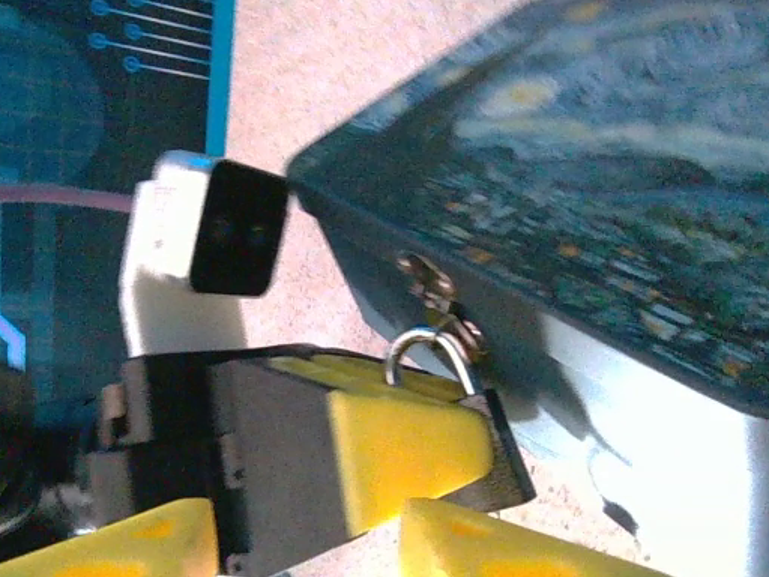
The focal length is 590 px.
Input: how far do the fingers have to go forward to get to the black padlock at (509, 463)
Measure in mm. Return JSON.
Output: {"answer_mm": 41}
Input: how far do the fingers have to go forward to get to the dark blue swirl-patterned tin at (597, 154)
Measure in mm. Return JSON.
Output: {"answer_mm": 71}
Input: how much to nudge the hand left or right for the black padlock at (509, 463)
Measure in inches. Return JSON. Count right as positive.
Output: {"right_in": 1.9}
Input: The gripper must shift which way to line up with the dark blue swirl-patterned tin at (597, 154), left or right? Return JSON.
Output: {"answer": "right"}
